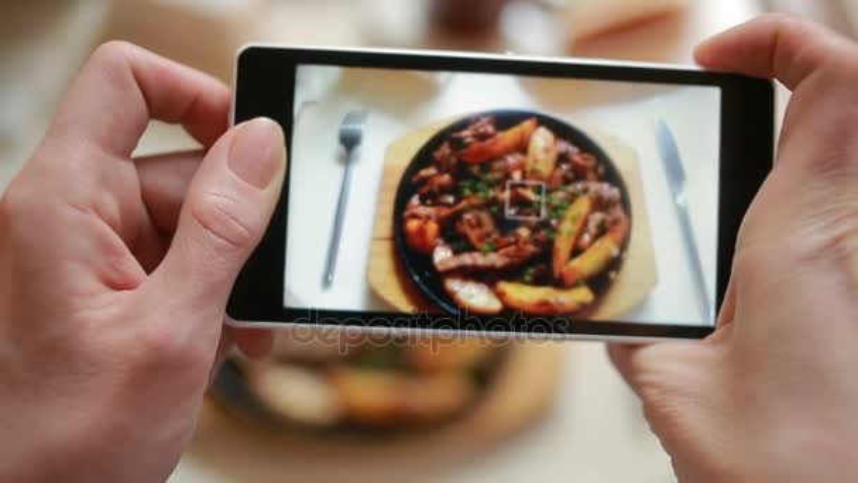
(1) What is the distance between the camera and the spot at (325, 161)?
A: 18.4 cm
B: 30.6 cm
Solution: B: 30.6 cm
(2) I want to know how far the smartphone seen at (498, 194) is from the camera.
A: 17.2 cm
B: 9.6 cm
C: 30.6 cm
D: 5.4 cm
Solution: C: 30.6 cm
(3) What's the camera's distance to the spot at (431, 243)?
A: 50.1 cm
B: 82.0 cm
C: 30.6 cm
Solution: C: 30.6 cm
(4) Please tell me the depth of the spot at (505, 69) as seen from the camera.
A: 121.0 cm
B: 240.7 cm
C: 60.8 cm
D: 30.6 cm
Solution: D: 30.6 cm
(5) is the spot at (538, 221) closer than 20 cm to the camera
A: Yes
B: No
Solution: B: No
